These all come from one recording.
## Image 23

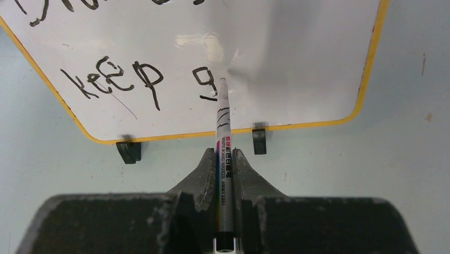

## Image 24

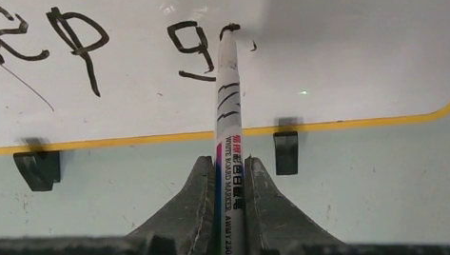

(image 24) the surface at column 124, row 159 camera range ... 267 millimeters.
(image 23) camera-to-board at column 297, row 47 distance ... 180 millimeters.
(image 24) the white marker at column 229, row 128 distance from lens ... 138 millimeters.
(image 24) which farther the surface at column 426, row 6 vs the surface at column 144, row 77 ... The surface at column 144, row 77.
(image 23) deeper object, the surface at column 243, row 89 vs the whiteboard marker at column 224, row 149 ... The surface at column 243, row 89.
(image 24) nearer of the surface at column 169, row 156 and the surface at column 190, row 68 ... The surface at column 190, row 68.
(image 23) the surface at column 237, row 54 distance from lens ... 186 millimeters.
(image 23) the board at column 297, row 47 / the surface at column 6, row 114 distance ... 403 millimeters.
